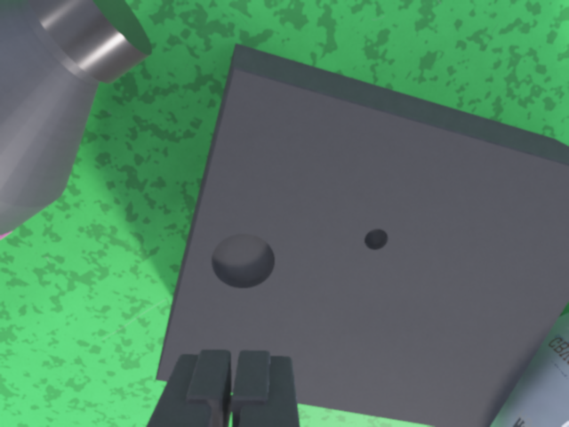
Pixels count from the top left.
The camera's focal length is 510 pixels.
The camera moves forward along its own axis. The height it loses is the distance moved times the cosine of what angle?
around 26 degrees
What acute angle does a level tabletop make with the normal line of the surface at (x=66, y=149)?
around 16 degrees
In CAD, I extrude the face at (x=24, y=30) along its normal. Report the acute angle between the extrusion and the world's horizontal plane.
around 51 degrees
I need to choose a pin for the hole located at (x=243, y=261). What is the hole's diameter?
around 0.7 inches
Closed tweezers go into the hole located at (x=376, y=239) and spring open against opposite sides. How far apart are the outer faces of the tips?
around 0.3 inches
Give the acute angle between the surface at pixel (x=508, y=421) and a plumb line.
around 9 degrees
